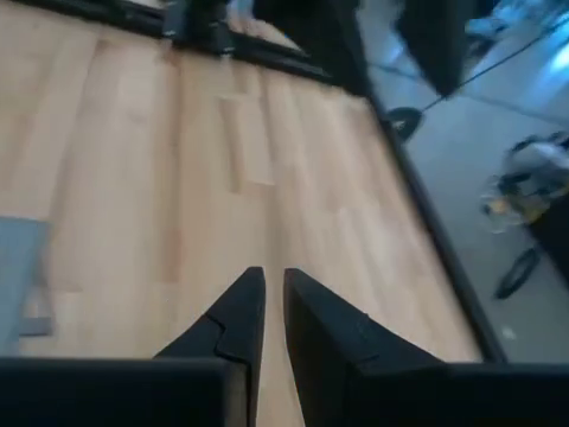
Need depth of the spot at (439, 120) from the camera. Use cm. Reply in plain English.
297.5cm from the camera.
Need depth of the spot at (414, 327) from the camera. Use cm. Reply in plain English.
49.6cm from the camera.
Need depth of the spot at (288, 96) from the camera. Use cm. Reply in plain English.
71.3cm from the camera.
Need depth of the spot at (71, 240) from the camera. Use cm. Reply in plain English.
37.5cm from the camera.
